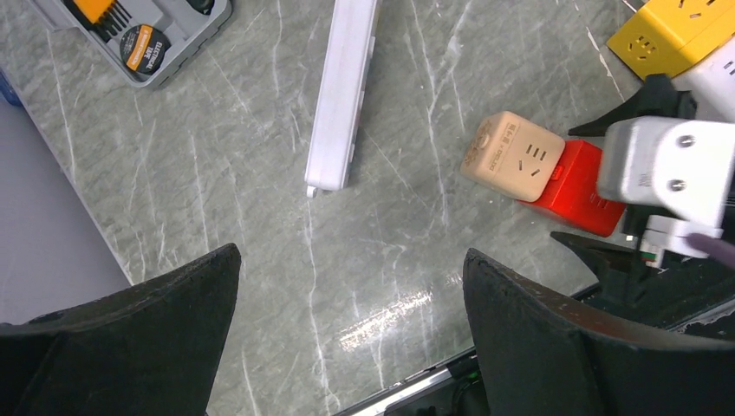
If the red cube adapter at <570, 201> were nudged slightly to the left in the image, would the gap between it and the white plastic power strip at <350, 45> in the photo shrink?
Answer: yes
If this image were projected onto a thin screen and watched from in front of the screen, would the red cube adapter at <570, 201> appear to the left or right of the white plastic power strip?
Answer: right
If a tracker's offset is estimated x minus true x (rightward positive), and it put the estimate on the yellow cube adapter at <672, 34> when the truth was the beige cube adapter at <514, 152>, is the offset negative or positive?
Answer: positive
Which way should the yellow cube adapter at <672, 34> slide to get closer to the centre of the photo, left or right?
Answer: left
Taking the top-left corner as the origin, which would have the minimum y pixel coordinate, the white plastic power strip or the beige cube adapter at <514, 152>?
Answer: the white plastic power strip
